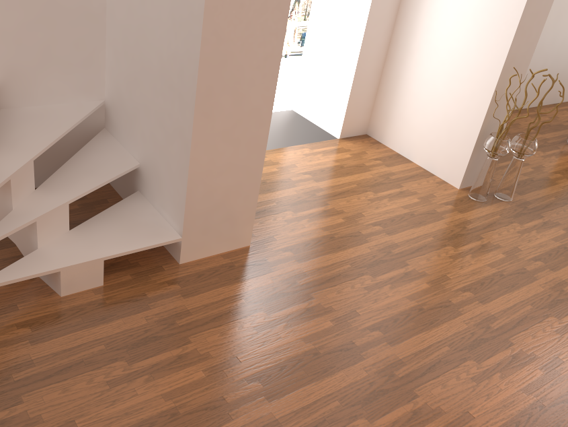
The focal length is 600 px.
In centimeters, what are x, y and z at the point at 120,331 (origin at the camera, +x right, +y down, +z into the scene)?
(-80, 58, 291)

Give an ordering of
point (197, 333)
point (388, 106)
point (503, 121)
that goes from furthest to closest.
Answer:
point (388, 106) → point (503, 121) → point (197, 333)

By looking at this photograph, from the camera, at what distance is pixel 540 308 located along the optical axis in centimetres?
369

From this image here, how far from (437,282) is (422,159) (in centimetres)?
174

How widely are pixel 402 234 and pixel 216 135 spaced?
1.66 metres

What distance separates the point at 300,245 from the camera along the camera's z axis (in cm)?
384

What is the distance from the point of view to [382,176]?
16.2ft

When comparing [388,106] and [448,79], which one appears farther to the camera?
[388,106]

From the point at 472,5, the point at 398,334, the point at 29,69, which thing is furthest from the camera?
the point at 472,5

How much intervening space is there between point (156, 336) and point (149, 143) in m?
1.16

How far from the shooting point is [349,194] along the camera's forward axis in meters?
4.55

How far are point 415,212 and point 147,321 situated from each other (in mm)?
2305

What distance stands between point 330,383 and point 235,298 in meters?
0.73

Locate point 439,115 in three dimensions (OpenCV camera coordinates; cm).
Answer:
(129, -81, 498)

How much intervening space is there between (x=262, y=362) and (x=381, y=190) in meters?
2.20

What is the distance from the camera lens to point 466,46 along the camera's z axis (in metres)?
4.65

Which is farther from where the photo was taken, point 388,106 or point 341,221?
point 388,106

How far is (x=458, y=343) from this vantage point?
3.27 metres

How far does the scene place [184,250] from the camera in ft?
11.2

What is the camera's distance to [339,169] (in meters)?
4.91

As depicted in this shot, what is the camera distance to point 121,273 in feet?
10.8

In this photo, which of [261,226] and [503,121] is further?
[503,121]

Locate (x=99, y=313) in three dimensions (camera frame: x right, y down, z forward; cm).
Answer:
(-93, 50, 299)
